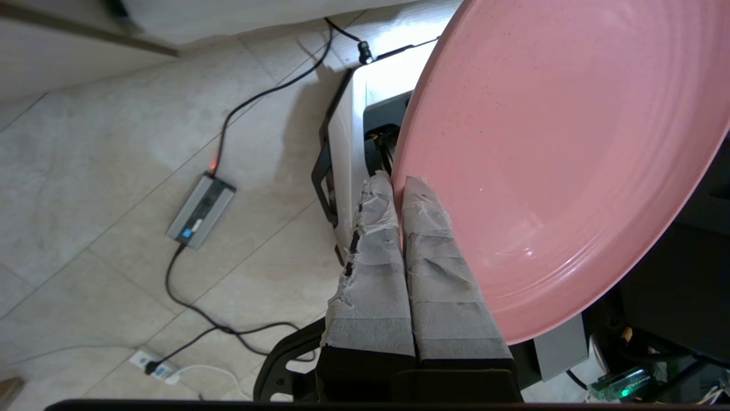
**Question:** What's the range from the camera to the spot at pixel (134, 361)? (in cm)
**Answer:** It's roughly 116.9 centimetres from the lens.

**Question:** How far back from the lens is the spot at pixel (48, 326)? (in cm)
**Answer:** Estimated at 108.5 centimetres.

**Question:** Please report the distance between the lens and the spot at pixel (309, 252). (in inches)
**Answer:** 48.0 inches.

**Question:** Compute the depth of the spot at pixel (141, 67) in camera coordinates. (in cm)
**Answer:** Close to 89.6 centimetres.

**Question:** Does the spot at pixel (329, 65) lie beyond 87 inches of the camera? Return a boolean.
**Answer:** False

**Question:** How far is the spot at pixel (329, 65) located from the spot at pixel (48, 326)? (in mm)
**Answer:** Around 1130 millimetres.

